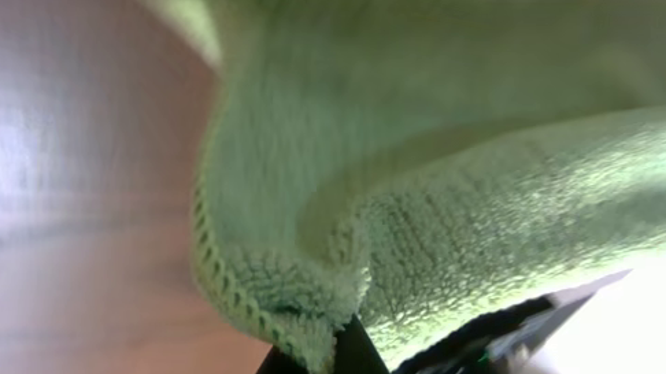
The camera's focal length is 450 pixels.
### From where this photo was taken, how far away is pixel [104, 70]? Spell it out.
Thirteen centimetres

### Which of the two, pixel [225, 130] or pixel [359, 355], is further from the camera?
Pixel [225, 130]

### Estimate how far from the lens pixel [97, 273] is. Spell it out.
Eighteen centimetres

### What's the z-distance of pixel [102, 273] from the camera? Spell it out.
Eighteen centimetres

### How much depth separates pixel [95, 104] from pixel [298, 140]? Spell it out.
Three centimetres

